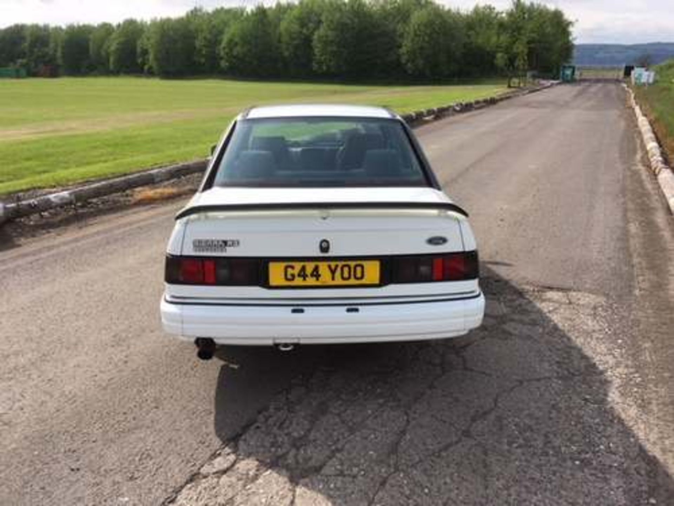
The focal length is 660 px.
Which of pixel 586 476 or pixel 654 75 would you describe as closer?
pixel 586 476

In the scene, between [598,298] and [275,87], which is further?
[275,87]

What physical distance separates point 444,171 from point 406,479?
32.7 feet

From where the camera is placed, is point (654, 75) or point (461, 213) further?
point (654, 75)

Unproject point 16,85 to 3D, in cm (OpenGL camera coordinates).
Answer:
(-3591, 1869, -7406)

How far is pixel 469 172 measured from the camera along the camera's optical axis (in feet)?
40.9

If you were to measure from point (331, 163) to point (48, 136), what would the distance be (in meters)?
16.8

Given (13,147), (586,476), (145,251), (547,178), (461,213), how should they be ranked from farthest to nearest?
(13,147), (547,178), (145,251), (461,213), (586,476)

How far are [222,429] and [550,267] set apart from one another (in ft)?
13.1

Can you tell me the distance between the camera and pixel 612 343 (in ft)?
14.9

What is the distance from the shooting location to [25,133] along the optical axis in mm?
21078

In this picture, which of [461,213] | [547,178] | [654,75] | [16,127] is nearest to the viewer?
[461,213]

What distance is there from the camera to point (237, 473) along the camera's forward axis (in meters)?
3.03

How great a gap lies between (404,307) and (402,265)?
8.7 inches

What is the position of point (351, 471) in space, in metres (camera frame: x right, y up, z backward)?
(0.07, -1.00, -3.04)

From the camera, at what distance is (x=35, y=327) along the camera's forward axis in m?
4.78

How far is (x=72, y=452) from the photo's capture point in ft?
10.5

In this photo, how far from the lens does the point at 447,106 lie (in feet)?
98.5

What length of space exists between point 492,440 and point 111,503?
71.1 inches

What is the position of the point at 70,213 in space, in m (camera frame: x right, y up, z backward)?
(-3.55, 0.53, -8.80)

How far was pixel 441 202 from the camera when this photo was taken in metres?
3.59

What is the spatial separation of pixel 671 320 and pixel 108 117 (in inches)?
1064

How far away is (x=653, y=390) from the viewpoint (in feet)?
12.7
